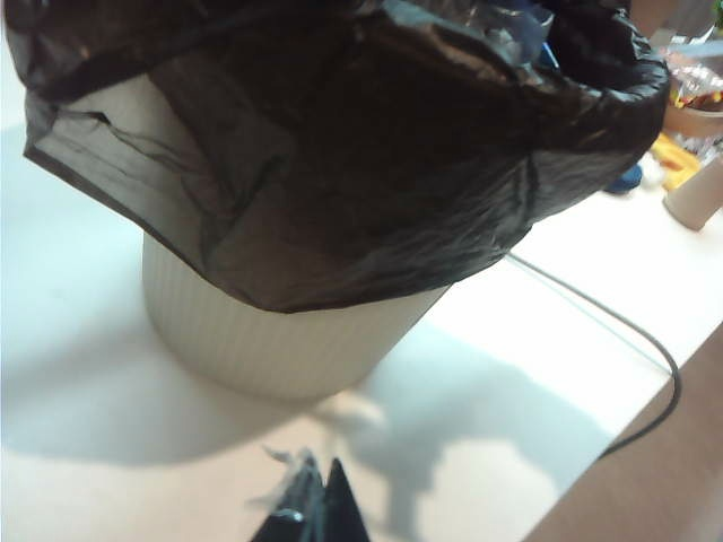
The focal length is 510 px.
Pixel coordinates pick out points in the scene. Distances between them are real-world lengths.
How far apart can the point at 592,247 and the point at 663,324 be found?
0.394 ft

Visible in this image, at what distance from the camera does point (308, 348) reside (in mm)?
287

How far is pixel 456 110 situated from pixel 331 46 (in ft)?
0.130

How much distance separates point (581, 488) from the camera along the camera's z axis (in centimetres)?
140.0

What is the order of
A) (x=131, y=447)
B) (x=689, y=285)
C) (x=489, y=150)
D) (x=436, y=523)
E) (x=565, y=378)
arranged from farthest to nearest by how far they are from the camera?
1. (x=689, y=285)
2. (x=565, y=378)
3. (x=436, y=523)
4. (x=131, y=447)
5. (x=489, y=150)

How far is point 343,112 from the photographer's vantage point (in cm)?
14.8

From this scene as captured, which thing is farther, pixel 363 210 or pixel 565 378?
pixel 565 378

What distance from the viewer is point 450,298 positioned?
0.481m

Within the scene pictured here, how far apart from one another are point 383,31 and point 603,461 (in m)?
1.627

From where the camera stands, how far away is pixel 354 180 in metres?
0.164

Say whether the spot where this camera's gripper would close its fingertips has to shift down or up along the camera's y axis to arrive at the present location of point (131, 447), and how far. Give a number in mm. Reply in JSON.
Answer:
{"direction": "down", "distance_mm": 61}

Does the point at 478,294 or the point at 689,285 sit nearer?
the point at 478,294

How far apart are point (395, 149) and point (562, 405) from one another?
362 mm

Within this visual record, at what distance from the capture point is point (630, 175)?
771 millimetres

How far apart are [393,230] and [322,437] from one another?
0.666ft

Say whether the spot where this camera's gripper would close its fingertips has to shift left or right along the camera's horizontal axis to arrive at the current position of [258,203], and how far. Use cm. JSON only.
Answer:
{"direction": "left", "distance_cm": 3.0}

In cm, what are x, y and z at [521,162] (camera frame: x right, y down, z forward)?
(4.9, -3.6, 16.8)

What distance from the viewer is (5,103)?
42.1cm

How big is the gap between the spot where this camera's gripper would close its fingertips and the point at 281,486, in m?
0.237

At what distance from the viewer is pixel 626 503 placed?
4.678ft

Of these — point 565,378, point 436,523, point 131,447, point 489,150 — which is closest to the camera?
point 489,150

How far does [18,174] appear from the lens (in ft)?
1.251

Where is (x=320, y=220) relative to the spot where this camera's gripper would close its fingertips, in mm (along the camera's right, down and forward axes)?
(-8, -56, 82)

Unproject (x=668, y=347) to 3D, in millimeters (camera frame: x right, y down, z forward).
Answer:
(326, 82, 565)

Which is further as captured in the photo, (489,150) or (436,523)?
(436,523)

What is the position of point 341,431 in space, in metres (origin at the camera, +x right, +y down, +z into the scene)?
(-0.020, 0.108, 0.348)

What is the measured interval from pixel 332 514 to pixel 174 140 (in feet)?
0.496
